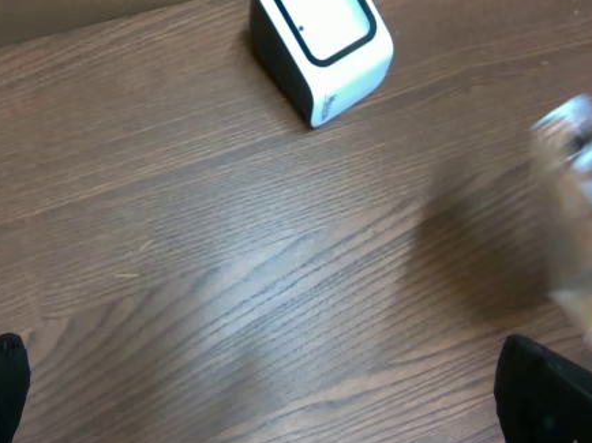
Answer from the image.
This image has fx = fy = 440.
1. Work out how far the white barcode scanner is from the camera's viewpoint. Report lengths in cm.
Estimated at 35.2 centimetres.
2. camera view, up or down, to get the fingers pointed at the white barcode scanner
Go up to aim at the white barcode scanner.
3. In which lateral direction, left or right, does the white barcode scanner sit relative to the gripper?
Easy: right.
